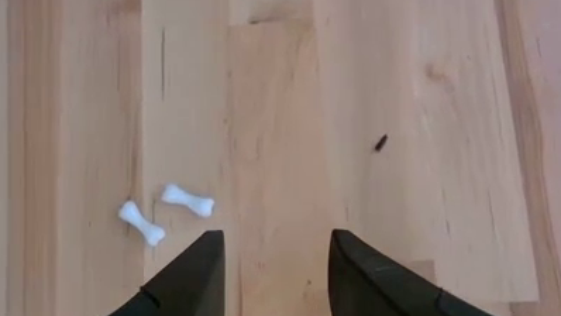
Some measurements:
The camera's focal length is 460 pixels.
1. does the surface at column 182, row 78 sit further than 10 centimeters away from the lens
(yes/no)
yes
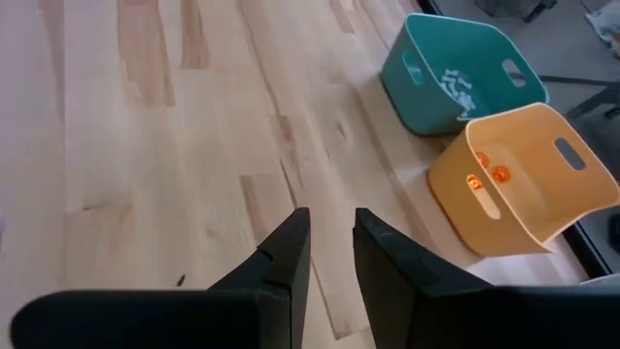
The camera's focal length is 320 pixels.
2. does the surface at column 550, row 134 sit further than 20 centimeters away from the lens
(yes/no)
yes
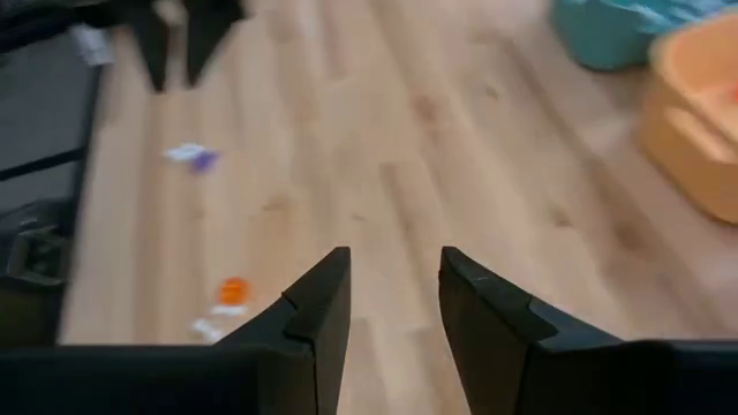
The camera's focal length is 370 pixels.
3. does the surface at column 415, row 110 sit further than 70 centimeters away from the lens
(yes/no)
no
